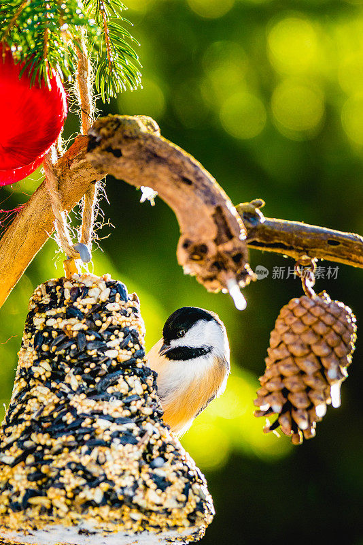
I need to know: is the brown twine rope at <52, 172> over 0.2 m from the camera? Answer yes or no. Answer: yes
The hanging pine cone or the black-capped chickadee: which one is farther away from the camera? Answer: the black-capped chickadee
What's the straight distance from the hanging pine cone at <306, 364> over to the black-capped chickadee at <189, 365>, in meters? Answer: 0.153 m
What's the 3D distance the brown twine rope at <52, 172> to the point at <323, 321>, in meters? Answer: 0.141 m
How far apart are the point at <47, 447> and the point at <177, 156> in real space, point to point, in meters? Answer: 0.136 m
